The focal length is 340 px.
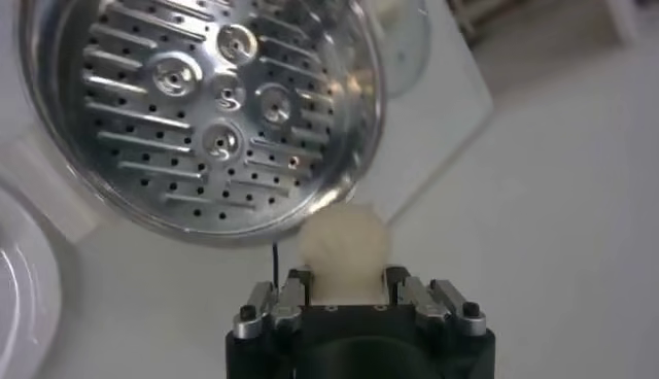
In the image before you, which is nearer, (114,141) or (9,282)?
(114,141)

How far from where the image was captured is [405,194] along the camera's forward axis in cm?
64.3

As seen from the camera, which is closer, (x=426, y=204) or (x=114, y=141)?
(x=114, y=141)

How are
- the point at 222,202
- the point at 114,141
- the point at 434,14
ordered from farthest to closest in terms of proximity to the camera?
the point at 434,14, the point at 222,202, the point at 114,141

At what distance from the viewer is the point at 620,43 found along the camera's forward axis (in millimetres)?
649

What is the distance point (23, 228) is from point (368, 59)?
420 millimetres

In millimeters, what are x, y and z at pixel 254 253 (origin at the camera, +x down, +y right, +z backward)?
(86, -115, -503)

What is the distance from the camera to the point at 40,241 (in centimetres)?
37.0

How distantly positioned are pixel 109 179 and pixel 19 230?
0.164 meters

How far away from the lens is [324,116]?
0.398 meters

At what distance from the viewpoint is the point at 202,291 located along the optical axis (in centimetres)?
46.6

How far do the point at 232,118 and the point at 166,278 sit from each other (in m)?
0.239

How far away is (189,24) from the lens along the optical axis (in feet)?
1.110

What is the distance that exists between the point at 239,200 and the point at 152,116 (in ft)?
0.375

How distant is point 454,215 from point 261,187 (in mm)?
328

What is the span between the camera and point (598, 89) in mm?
579

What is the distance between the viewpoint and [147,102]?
319mm

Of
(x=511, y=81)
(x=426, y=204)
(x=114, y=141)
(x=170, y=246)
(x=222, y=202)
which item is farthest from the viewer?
(x=511, y=81)

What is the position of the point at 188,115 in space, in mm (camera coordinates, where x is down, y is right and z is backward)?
(-80, -142, -336)

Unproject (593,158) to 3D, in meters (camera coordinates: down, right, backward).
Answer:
(-0.056, 0.387, -0.497)

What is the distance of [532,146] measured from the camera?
0.564 metres

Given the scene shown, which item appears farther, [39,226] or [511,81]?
[511,81]

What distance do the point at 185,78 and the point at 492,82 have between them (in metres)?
0.759
